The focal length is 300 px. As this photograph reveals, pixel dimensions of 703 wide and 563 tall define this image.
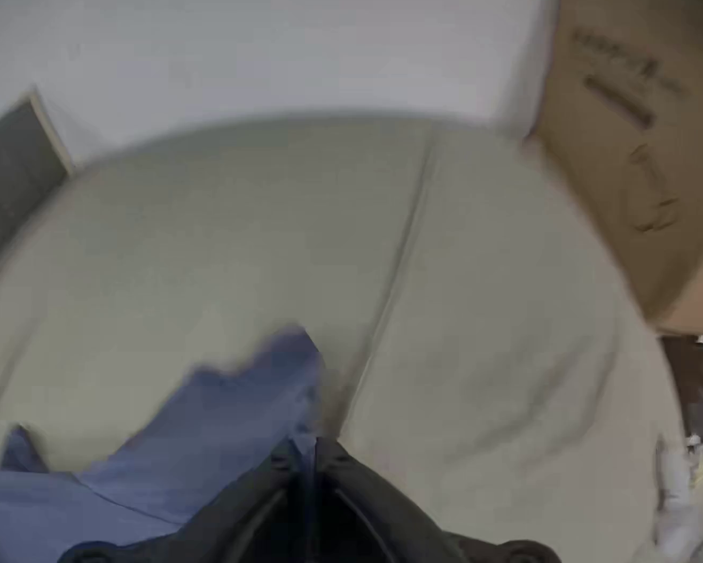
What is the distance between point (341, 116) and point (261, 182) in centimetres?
35.9

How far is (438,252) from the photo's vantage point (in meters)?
0.37

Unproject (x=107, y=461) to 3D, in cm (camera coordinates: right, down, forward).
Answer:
(-22.7, 16.7, 18.5)

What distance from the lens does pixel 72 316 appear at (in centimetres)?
31.9

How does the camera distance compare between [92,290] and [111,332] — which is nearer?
[111,332]

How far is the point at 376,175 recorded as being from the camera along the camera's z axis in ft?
1.63

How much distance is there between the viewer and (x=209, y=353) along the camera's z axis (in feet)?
0.92

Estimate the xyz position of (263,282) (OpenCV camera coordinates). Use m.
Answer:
(-0.102, 0.000, 0.343)

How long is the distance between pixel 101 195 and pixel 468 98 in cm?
96.8

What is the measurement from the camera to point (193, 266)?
0.37m

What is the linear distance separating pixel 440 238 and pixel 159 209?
486mm

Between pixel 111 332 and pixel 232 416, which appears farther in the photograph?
pixel 111 332

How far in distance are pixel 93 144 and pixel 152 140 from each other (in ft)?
0.87

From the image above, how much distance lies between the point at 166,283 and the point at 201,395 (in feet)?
0.62

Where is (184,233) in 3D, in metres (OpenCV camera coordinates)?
(-0.256, -0.080, 0.421)

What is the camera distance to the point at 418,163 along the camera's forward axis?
52.8 cm

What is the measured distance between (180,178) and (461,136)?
633 mm

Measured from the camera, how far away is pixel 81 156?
2.435 ft

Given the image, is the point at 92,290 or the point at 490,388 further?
the point at 92,290

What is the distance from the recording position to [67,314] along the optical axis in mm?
322

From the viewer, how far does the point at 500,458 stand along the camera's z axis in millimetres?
210

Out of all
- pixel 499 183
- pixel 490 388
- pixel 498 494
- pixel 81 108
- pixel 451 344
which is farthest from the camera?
pixel 81 108

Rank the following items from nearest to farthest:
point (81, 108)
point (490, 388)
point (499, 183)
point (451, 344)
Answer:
1. point (490, 388)
2. point (451, 344)
3. point (499, 183)
4. point (81, 108)
